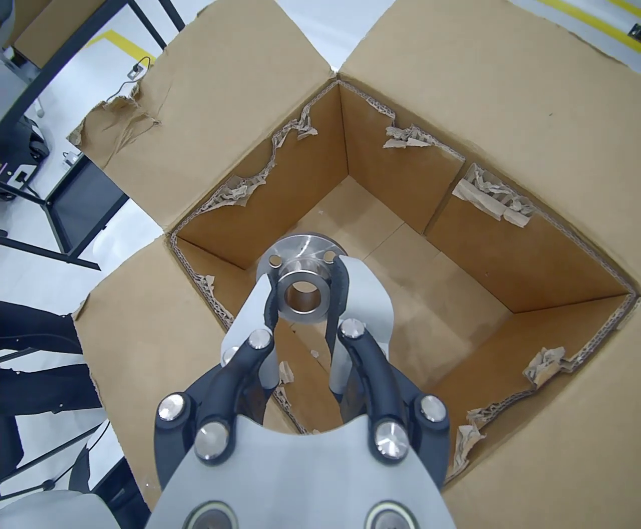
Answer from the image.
Along the camera's viewing axis, point column 518, row 140 is 16.3 centimeters out.
Along the camera's viewing axis, point column 513, row 376 is 18.1 centimeters out.
Along the camera's viewing axis, point column 176, row 467 is 6.2 centimeters out.
Along the camera's viewing axis, point column 158, row 75 is 21.4 centimeters out.
